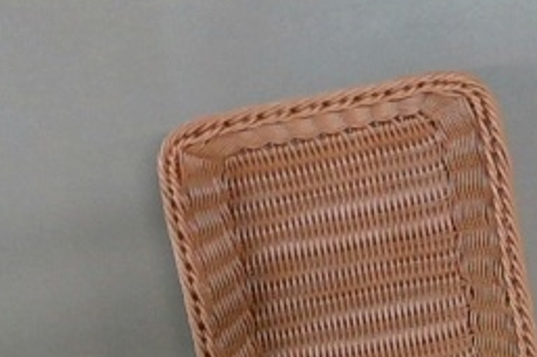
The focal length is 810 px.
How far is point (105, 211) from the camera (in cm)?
63.8
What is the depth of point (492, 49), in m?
0.612
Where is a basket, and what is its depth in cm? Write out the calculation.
Position in the image: (343, 226)
Edge pixels: (198, 350), (527, 288)
Span in pixels = sqrt((527 - 198)^2 + (350 - 288)^2) = 335 px
Actual span: about 24.0 cm
Distance = focal length * actual span / span in pixels = 810 * 24.0 / 335 = 58.0 cm
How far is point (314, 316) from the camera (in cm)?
63.7
